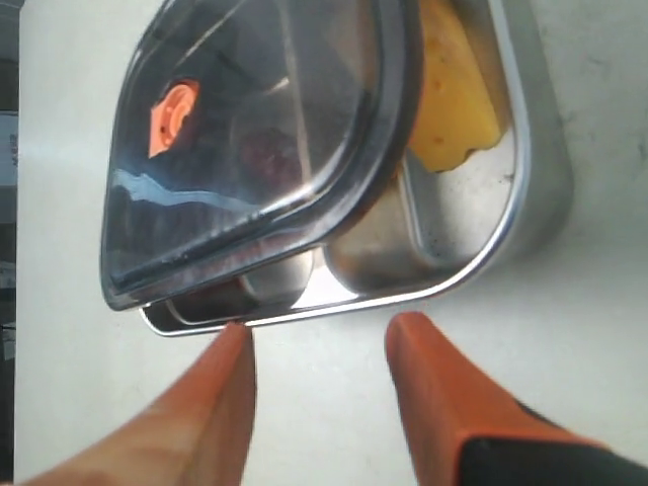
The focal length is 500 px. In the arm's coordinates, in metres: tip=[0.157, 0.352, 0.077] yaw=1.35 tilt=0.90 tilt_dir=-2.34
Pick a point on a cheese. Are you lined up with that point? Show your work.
Cheese: pixel (453, 95)
Where the gripper would land, going straight down: (504, 328)
Offset right in the picture ≈ -0.007 m
Offset up in the picture ≈ 0.083 m
Picture right, in the arm's axes = (cos(yaw), sin(yaw)) = (cos(1.35), sin(1.35)) = (0.219, 0.976)
Picture up, in the arm's axes = (-sin(yaw), cos(yaw)) = (-0.976, 0.219)
Move = offset right × picture right + offset up × picture up = -0.007 × (0.219, 0.976) + 0.083 × (-0.976, 0.219) = (-0.083, 0.011) m
New position = tip + move = (0.157, 0.352) + (-0.083, 0.011) = (0.074, 0.363) m
Distance to move = √((-0.083)² + 0.011²) = 0.084 m
Lined up (within 0.02 m)? 0.084 ≥ 0.02, so no
